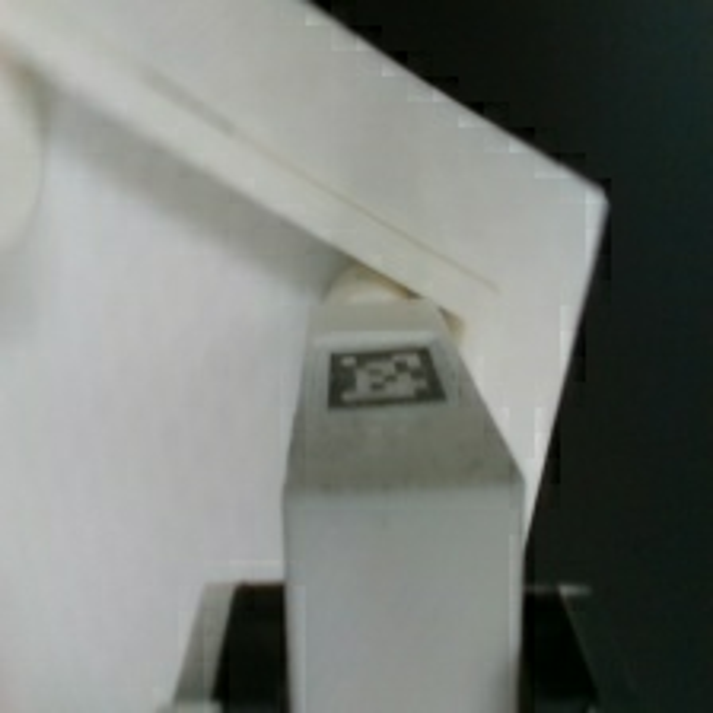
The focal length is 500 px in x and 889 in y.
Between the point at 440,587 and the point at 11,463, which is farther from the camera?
the point at 11,463

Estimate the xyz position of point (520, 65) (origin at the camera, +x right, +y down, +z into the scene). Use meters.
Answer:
(0.046, -0.046, 0.146)

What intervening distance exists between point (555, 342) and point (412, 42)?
62 millimetres

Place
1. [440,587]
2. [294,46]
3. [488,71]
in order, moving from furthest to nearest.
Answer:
1. [488,71]
2. [294,46]
3. [440,587]

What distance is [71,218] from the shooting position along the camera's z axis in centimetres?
14.8

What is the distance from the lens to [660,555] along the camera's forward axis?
167 mm

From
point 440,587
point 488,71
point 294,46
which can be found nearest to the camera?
point 440,587

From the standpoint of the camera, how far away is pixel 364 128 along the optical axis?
121 millimetres

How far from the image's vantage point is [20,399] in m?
0.155

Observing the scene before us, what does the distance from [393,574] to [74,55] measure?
10.4 centimetres

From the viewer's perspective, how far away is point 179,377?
155 millimetres

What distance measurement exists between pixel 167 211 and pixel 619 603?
0.529 ft

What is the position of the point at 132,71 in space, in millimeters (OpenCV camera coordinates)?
(-54, -37, 118)

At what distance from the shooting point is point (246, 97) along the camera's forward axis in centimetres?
11.9

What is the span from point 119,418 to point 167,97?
6.5 cm

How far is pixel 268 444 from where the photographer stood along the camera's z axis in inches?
6.21

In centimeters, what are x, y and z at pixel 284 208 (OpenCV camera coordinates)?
(-1.9, -2.0, 12.3)

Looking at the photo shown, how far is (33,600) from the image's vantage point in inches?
6.41

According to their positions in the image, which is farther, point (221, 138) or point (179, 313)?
point (179, 313)

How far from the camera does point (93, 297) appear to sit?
15.1 cm

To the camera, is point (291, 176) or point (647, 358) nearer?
point (291, 176)

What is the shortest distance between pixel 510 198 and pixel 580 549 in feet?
0.263
